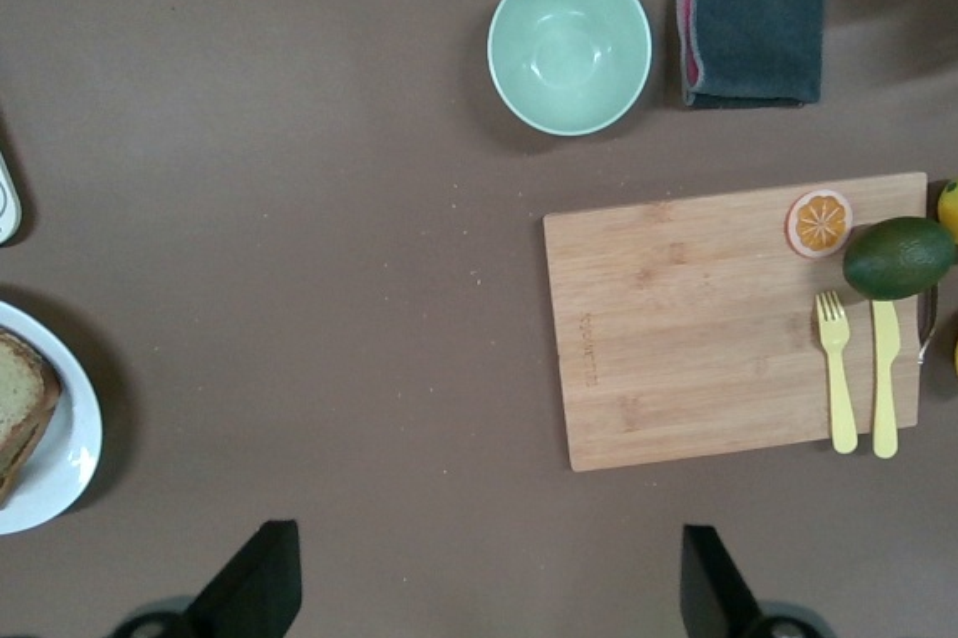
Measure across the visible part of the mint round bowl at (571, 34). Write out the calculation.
Real span ≈ 11.9 cm
Edges: (488, 48), (650, 48)
Span in the image = 650 - 488 = 162 px
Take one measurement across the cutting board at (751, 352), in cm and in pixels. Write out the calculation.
Real span ≈ 23.6 cm
Edges: (733, 194), (763, 445)
Span in the image = √((763 - 733)² + (445 - 194)²) = 253 px
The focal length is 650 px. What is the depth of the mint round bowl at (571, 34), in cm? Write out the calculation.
Depth = focal length · real span / span in the image = 650 · 11.9 / 162 = 47.7 cm
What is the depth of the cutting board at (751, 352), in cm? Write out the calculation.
Depth = focal length · real span / span in the image = 650 · 23.6 / 253 = 60.6 cm
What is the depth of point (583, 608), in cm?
65.7
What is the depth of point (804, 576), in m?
0.66
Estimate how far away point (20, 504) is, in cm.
57.3
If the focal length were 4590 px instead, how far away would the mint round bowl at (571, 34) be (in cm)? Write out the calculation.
Depth = focal length · real span / span in the image = 4590 · 11.9 / 162 = 337.2 cm
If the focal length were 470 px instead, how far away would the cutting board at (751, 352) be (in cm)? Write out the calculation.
Depth = focal length · real span / span in the image = 470 · 23.6 / 253 = 43.8 cm
